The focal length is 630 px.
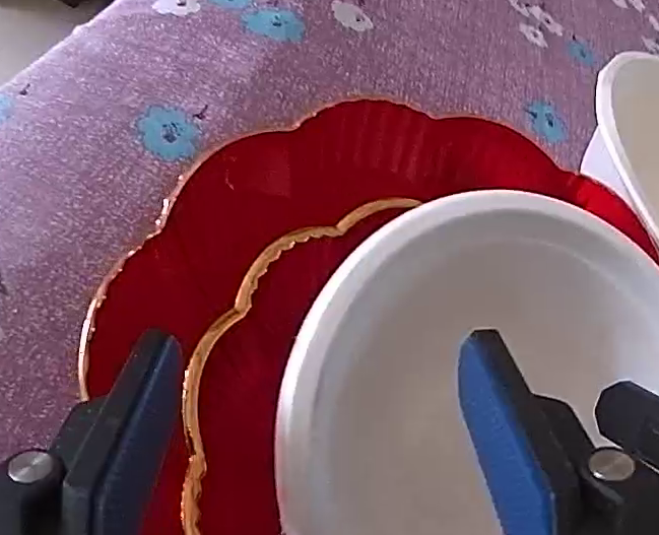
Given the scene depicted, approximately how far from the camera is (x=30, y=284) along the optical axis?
160mm

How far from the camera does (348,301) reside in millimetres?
141

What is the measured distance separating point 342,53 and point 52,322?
16.2 cm

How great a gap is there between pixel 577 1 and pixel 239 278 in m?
0.361

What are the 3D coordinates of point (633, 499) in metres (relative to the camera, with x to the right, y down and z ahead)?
(0.039, 0.032, 0.071)

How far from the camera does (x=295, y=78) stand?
23.2 centimetres

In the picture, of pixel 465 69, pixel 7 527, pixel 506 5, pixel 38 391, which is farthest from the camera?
pixel 506 5

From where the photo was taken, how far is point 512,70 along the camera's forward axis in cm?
29.9

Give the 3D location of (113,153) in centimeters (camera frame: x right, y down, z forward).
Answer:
(-7.0, -3.5, 19.1)

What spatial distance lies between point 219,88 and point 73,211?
0.073 m

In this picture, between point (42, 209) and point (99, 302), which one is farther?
point (42, 209)

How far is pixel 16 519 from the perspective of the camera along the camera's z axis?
0.216ft

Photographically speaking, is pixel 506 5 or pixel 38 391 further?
pixel 506 5

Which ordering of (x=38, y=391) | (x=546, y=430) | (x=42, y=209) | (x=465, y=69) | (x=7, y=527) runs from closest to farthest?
(x=7, y=527)
(x=546, y=430)
(x=38, y=391)
(x=42, y=209)
(x=465, y=69)

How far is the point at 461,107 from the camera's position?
271 millimetres

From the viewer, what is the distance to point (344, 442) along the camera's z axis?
142mm

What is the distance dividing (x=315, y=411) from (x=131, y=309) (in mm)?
46

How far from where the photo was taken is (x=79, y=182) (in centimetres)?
18.1

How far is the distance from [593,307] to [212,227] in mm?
111

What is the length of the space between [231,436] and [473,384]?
0.060 meters

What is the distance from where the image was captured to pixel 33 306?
0.157m

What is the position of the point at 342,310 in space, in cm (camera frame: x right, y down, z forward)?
(0.3, 1.0, 14.0)

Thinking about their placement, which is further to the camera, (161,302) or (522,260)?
(522,260)
